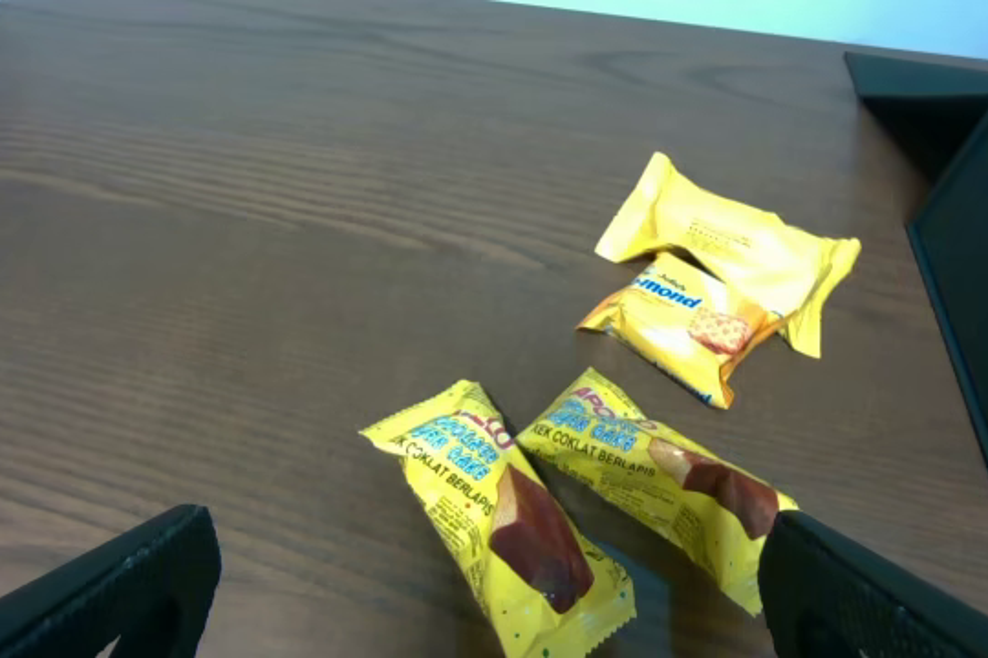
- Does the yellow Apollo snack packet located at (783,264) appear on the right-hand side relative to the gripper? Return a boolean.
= True
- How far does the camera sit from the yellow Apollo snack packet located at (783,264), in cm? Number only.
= 27.9
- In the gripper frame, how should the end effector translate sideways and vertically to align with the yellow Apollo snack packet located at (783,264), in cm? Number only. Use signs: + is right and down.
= [14.1, 2.3]
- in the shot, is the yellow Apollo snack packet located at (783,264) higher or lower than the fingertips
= Higher
